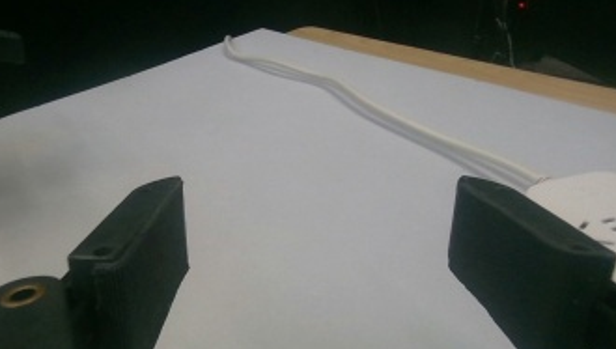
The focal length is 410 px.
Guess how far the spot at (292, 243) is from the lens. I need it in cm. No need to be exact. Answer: around 27cm
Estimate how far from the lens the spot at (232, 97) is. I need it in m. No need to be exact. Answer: around 0.47m
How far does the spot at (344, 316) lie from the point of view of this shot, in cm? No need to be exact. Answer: around 22cm
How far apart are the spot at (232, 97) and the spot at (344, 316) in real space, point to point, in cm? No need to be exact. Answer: around 32cm
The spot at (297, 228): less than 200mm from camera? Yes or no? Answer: no
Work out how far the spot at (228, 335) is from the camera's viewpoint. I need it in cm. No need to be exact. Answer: around 22cm
